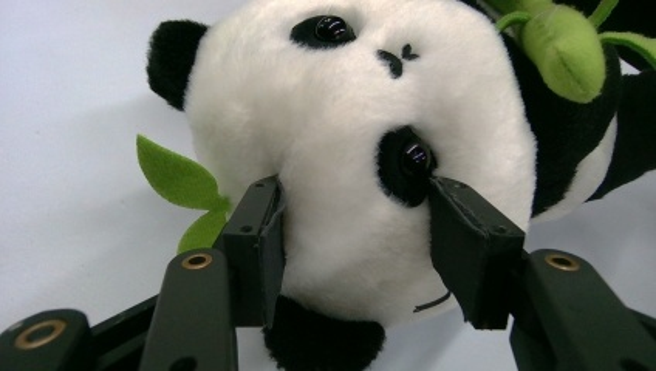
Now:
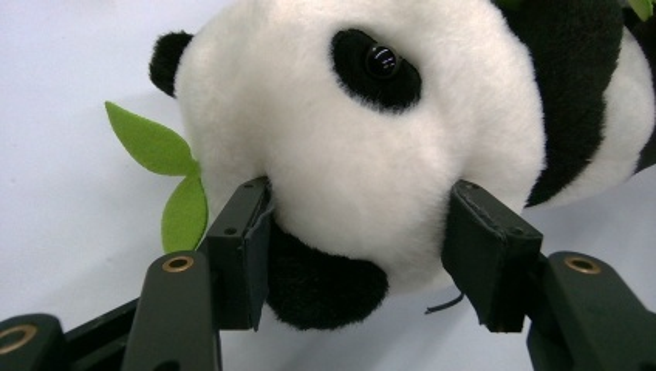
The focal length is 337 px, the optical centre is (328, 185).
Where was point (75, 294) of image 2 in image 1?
[94, 228]
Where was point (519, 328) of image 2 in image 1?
on the gripper
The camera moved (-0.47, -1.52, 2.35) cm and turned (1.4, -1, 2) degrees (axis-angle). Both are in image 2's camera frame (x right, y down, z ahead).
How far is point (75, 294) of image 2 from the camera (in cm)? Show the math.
Match in image 1: (94, 228)
Lens distortion: small
Without the rotation = (94, 228) rotated by (-1.4, 1, -2) degrees = (104, 244)
Disparity in y = 244 - 294 = -50 px
Pixels from centre = 244 - 185 = 59 px
Depth = (focal length × move down - pixels from centre × move ahead) / disparity = (337 × (-1.52) - 59 × 2.35) / (-50) = (-512.24 - 138.65) / (-50) = -650.89 / (-50) = 13.0 cm
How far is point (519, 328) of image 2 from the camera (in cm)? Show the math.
Match in image 1: it moves with the camera, so can't triangulate
Estimated depth ≈ 7.5 cm
